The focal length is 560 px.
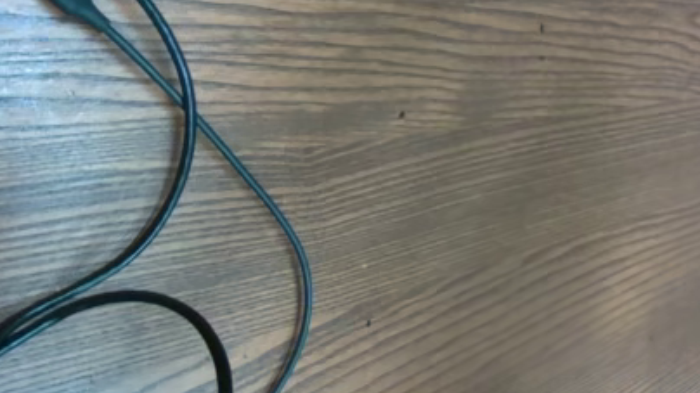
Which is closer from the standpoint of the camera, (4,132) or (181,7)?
(4,132)

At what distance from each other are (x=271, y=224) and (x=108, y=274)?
8.1cm

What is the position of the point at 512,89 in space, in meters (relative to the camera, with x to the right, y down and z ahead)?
(0.104, -0.069, 0.375)

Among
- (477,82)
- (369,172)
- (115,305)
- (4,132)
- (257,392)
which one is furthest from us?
(477,82)

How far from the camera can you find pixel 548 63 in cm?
39.4

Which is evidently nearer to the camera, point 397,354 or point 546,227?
point 397,354

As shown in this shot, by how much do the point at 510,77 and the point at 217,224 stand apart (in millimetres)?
218

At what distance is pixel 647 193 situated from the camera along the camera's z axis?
0.479 m

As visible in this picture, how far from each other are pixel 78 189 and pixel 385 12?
7.18 inches

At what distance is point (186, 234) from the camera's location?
25.5cm

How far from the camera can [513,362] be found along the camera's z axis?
39.7 cm

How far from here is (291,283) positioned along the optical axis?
28.9 cm

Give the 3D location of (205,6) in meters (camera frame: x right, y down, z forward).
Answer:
(-0.065, -0.084, 0.255)

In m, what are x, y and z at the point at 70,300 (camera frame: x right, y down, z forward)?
(-0.117, 0.043, 0.227)

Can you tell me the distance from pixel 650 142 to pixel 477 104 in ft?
0.676

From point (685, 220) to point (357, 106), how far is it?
0.377m

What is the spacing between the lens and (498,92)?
36.7cm

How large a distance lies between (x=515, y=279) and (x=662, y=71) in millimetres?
230

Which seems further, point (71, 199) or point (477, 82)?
point (477, 82)

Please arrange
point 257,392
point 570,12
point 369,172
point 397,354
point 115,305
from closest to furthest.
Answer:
1. point 115,305
2. point 257,392
3. point 369,172
4. point 397,354
5. point 570,12

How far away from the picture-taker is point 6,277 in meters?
0.214

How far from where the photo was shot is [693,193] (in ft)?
1.724

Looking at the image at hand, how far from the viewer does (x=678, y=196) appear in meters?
0.510
